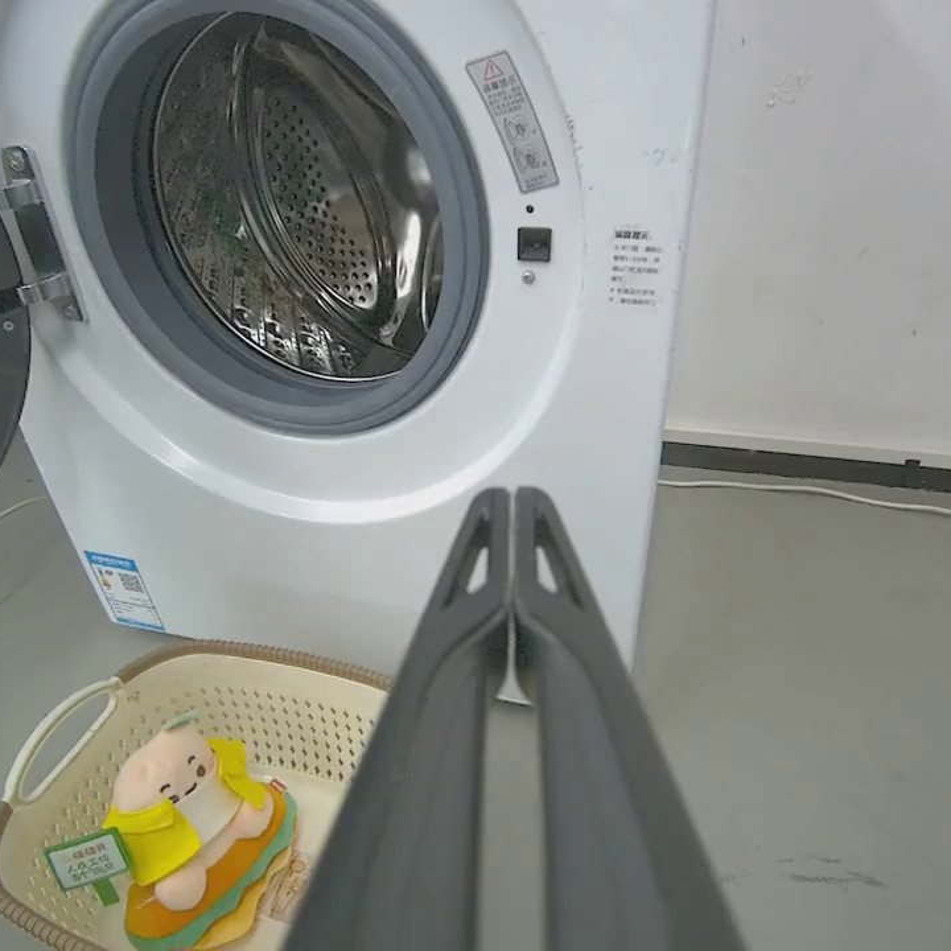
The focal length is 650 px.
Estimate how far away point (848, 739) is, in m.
0.641
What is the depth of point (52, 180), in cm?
49.4
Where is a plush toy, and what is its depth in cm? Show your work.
Position in the image: (202, 820)
Edges: (111, 803), (264, 885)
Span in pixels = √((264 - 111)² + (885 - 803)²) = 174 px
Real span ≈ 13.4 cm
Depth = focal length · real span / span in pixels = 650 · 13.4 / 174 = 50.1 cm
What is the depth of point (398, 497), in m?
0.562
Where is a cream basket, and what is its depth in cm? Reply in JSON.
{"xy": [291, 702], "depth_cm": 57.9}
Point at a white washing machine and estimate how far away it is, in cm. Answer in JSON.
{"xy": [267, 235], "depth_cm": 73.3}
